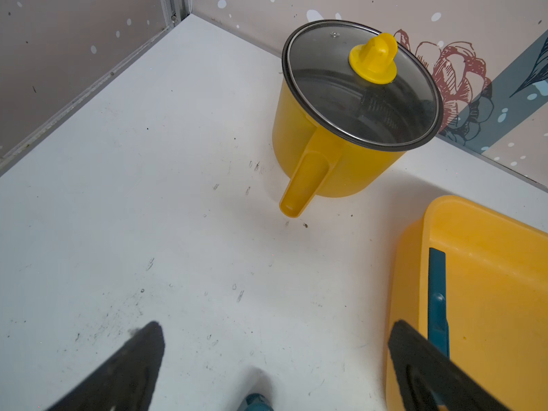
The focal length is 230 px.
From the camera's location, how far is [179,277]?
241mm

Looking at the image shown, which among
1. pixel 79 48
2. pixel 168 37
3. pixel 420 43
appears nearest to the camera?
pixel 79 48

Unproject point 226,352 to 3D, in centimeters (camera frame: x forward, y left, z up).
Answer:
(22.3, 4.5, -13.1)

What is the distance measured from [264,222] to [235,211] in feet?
0.122

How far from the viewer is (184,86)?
0.342 metres

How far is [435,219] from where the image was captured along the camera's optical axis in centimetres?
28.3

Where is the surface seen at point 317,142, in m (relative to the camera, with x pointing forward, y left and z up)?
(0.194, -0.037, 0.050)

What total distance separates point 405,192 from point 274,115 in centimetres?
22.5

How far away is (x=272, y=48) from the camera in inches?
17.31

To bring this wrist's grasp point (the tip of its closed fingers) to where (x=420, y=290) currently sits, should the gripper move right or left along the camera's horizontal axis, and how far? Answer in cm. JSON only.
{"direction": "right", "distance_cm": 13.0}

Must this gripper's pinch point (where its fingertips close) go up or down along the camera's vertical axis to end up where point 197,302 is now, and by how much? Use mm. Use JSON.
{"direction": "down", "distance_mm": 43}

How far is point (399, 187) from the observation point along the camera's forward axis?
1.122 ft

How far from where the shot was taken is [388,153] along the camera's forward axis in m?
0.207

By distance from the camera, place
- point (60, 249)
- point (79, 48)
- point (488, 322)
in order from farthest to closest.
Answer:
point (79, 48), point (488, 322), point (60, 249)

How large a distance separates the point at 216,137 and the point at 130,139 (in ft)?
0.346

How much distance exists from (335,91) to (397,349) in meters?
0.189

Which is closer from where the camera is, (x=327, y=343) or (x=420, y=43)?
(x=327, y=343)

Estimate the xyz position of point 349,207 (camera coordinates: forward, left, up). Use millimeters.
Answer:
(312, -103, -2)

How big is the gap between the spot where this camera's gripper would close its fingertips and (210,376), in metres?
0.164

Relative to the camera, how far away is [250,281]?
0.252 metres

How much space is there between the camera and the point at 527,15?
0.289m

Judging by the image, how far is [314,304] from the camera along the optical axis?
25.5 centimetres

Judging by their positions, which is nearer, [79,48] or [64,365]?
[64,365]

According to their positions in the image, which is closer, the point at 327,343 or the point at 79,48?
the point at 327,343

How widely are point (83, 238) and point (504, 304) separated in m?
0.499

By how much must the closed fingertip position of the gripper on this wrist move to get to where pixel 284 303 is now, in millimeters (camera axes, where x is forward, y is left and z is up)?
(154, -11, -50)

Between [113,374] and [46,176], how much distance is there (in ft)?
0.942
